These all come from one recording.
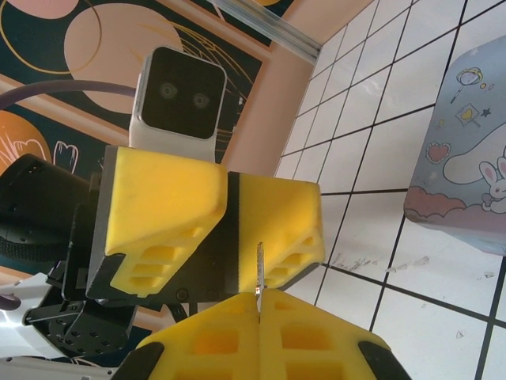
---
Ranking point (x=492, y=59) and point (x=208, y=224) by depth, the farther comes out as point (x=492, y=59).
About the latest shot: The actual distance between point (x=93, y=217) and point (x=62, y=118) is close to 61.2 cm.
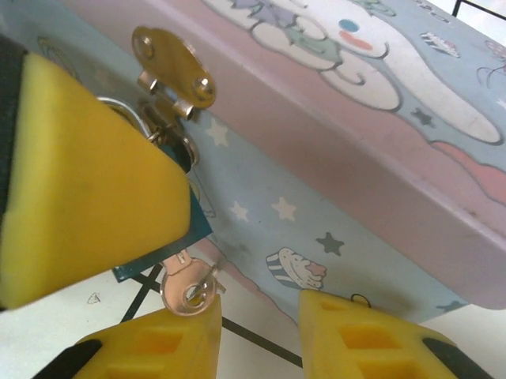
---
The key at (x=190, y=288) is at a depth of 7.6 cm.
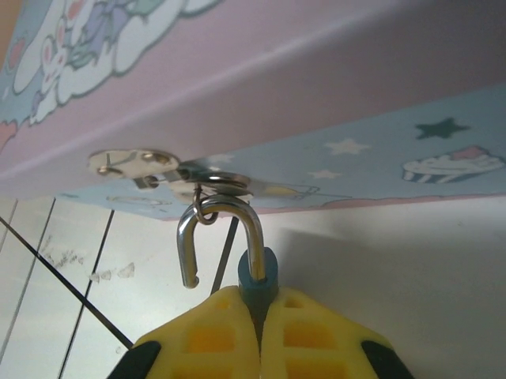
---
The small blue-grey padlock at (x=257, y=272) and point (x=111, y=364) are 11.9 cm apart.
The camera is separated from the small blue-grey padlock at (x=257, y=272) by 8.3 cm.
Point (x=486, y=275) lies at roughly 7.3 cm from the camera.
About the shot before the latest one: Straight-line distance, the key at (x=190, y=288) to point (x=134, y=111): 4.6 cm.
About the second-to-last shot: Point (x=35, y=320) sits 13.4 cm from the camera.
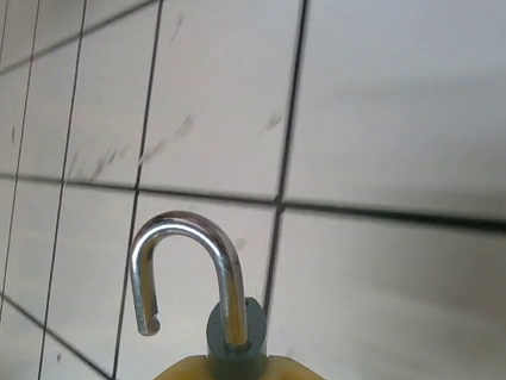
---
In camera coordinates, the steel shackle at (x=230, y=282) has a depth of 8.0 cm.
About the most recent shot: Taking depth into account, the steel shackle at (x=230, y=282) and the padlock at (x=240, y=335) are 1.0 cm apart.
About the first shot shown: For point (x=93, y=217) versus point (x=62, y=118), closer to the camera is point (x=93, y=217).
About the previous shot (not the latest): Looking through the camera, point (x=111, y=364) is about 15.3 cm away.
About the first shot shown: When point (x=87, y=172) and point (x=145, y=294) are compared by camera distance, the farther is point (x=87, y=172).
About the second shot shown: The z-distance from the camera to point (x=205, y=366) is 7.1 cm.
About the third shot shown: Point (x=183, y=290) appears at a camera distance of 13.5 cm.
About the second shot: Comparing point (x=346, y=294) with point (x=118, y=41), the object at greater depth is point (x=346, y=294).
